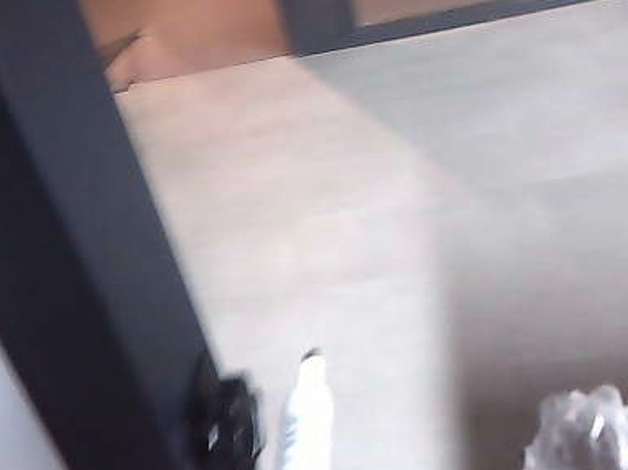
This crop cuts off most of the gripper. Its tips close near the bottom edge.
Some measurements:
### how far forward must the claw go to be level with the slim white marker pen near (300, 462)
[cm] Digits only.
8.0

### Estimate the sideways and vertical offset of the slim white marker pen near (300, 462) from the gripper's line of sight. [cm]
right by 0.1 and down by 10.9

